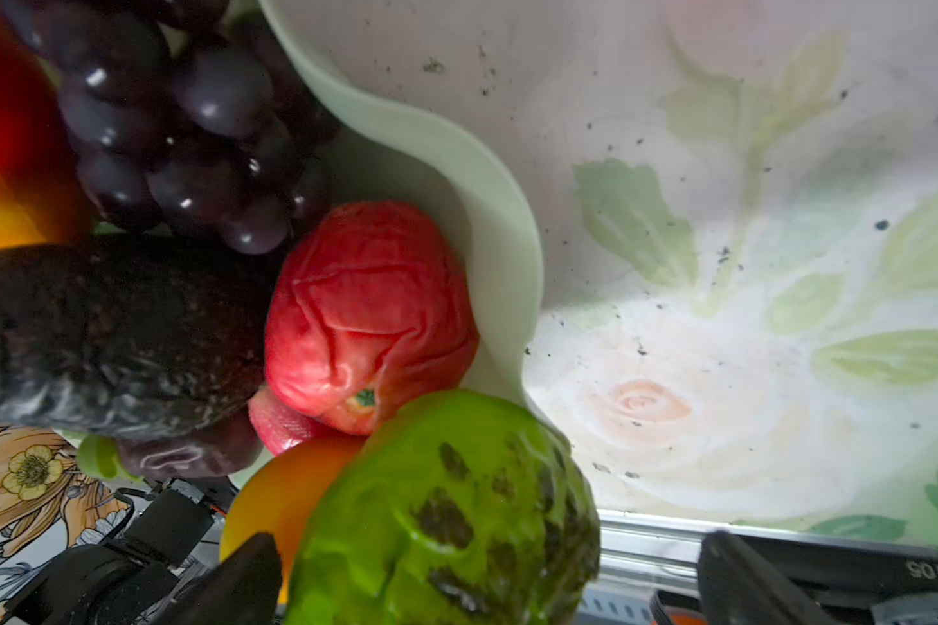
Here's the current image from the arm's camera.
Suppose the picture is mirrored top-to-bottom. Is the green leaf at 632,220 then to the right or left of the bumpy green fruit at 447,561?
Right.

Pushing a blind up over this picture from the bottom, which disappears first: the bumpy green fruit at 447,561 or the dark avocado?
The bumpy green fruit.

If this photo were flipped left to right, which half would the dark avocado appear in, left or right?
Right.

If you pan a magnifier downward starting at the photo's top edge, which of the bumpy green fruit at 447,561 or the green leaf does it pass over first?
The green leaf.

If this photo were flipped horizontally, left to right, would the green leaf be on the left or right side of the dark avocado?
Left.

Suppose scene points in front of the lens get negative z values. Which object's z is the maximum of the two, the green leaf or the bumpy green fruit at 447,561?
The bumpy green fruit.

